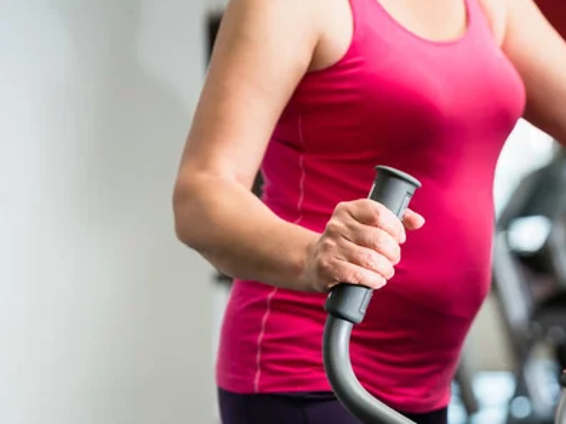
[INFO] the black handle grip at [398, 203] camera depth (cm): 174.0
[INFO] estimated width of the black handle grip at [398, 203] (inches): 1.5
